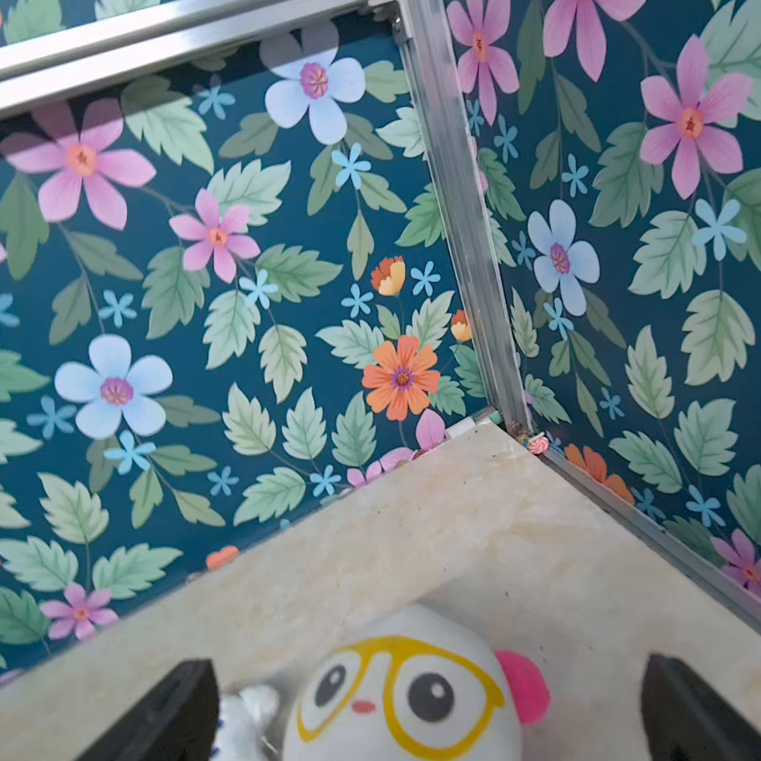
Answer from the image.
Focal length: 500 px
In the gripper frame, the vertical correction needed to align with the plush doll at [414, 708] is 0.126 meters down.
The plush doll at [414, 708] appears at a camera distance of 0.226 meters.
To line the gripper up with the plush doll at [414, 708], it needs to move 0.005 meters right.
